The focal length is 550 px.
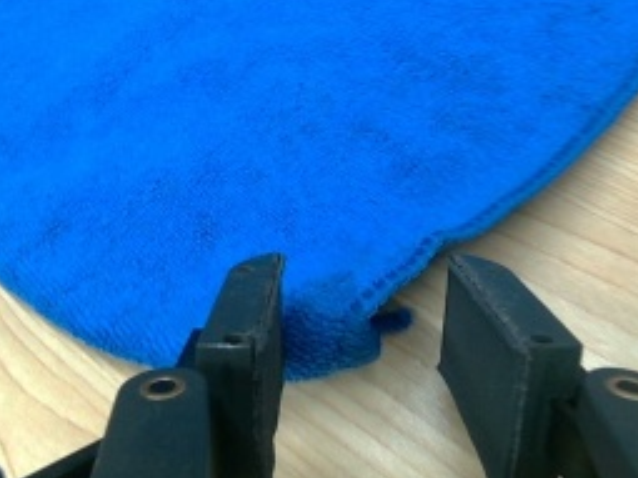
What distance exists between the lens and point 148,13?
20.8 centimetres

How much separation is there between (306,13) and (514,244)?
4.31 inches

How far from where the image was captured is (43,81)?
0.206 meters

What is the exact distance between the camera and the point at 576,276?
127 mm

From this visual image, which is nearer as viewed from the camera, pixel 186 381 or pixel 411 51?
pixel 186 381

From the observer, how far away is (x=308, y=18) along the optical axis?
0.186m

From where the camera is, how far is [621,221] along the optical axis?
131mm

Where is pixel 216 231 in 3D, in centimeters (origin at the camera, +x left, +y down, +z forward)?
(2.8, -0.2, 15.0)

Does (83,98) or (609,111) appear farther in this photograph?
(83,98)

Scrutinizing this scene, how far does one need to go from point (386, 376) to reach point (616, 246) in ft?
0.205

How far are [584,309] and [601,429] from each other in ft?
0.229

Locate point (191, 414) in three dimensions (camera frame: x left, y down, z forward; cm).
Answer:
(1.5, 2.0, 6.2)

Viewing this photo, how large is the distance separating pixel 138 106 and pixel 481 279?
0.141m

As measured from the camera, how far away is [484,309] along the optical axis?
0.268ft

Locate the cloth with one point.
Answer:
[291, 101]

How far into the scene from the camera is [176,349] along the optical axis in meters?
0.125

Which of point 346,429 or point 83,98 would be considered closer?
point 346,429

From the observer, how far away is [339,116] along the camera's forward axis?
16.3 centimetres
